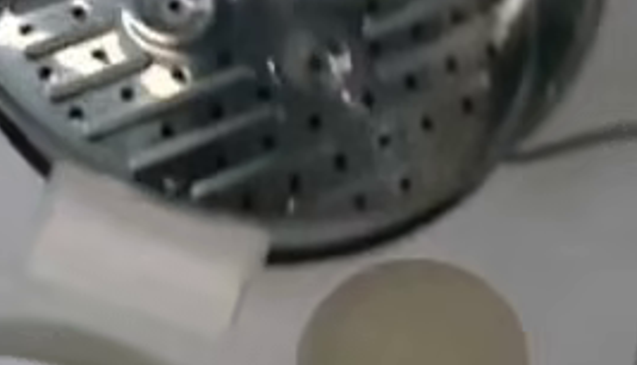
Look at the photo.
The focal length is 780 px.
Relative to the camera, the steamer at (249,3) sits at a depth of 39.8cm.
Looking through the camera, the surface at (158,249) is about 29.4cm away.
Going straight from the steamer at (249,3) to the surface at (156,237) covers 15.2cm.
As for the surface at (495,242) and the surface at (425,139), the farther away is the surface at (495,242).
